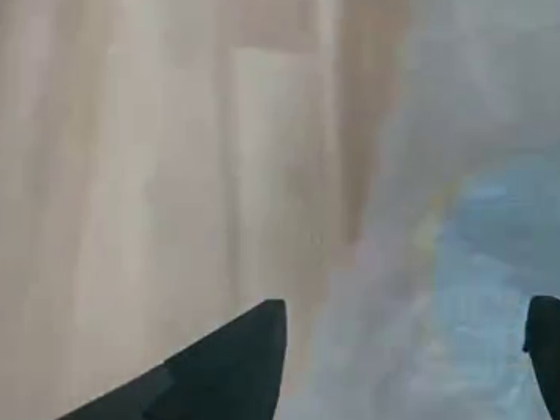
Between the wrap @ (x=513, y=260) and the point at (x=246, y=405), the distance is 22.8 cm.
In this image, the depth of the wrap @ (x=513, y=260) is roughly 26.5 cm.
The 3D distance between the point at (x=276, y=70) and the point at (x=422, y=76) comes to 8.4 cm.
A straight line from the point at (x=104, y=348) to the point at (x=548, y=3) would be 32.6 cm long.
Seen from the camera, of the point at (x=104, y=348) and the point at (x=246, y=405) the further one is the point at (x=104, y=348).
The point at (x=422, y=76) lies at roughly 28.8 cm from the camera.
